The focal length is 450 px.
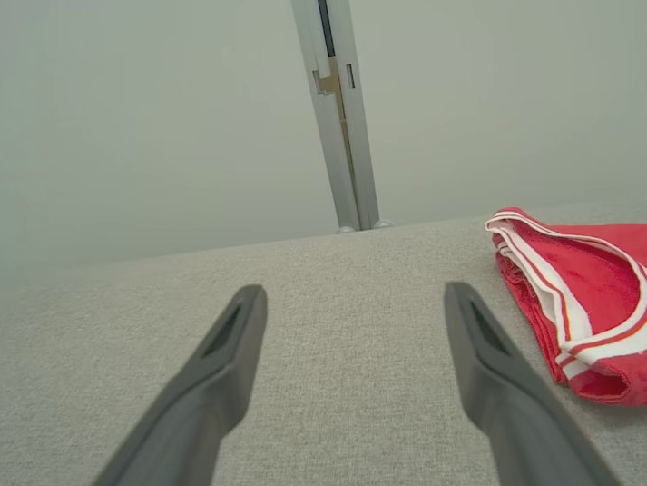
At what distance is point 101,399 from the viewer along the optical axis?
0.311 metres

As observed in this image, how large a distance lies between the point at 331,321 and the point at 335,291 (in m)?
0.041

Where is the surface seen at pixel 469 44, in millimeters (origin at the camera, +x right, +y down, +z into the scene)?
(214, -291, 657)

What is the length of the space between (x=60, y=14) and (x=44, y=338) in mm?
549

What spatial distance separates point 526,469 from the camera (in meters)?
0.065

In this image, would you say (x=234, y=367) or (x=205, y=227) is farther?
(x=205, y=227)

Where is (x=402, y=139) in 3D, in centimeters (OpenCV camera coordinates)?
(12.9, -16.8, 73.3)

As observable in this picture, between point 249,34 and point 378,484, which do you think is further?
point 249,34

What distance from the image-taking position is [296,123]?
0.740m

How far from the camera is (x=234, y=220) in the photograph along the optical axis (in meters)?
0.833

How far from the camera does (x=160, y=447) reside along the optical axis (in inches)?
2.60

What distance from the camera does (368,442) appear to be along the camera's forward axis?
0.239m

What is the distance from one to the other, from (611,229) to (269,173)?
55.7 cm

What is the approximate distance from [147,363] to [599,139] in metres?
0.720

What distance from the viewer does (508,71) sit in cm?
66.8

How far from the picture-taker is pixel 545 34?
2.097ft

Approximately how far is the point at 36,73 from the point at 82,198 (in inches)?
8.65

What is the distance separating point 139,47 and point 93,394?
1.905 feet

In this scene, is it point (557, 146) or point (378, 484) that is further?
point (557, 146)

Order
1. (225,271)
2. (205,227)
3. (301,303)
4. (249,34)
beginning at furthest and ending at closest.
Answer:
(205,227)
(249,34)
(225,271)
(301,303)

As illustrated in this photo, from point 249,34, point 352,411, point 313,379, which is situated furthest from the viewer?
point 249,34

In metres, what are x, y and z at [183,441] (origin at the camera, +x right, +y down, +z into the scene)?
(-0.021, 0.030, 0.068)

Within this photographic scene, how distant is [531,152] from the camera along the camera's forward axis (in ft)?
2.360
